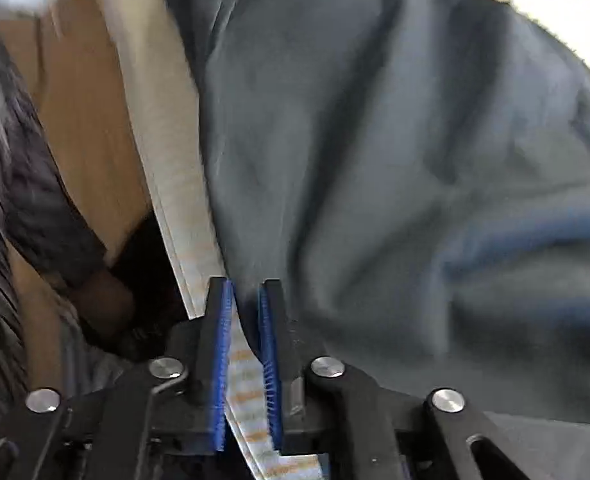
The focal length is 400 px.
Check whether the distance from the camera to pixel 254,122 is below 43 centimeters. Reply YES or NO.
YES.
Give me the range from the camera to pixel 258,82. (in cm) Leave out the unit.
19
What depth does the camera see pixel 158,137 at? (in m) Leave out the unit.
0.20
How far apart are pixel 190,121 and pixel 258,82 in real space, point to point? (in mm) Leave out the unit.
42
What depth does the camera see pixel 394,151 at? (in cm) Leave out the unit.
18
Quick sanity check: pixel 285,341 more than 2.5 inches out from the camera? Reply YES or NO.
YES.
